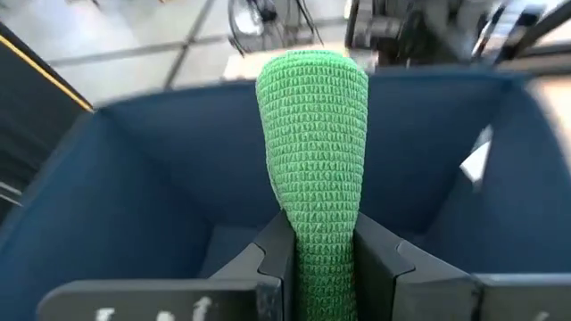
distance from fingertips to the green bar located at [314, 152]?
36 millimetres
